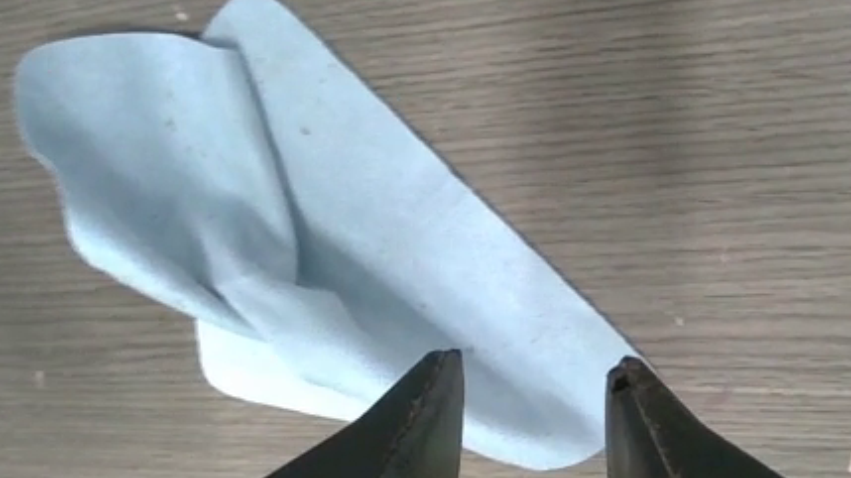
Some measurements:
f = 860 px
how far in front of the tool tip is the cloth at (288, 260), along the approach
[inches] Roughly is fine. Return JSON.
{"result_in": 2}

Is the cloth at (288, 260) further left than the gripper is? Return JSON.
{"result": true}

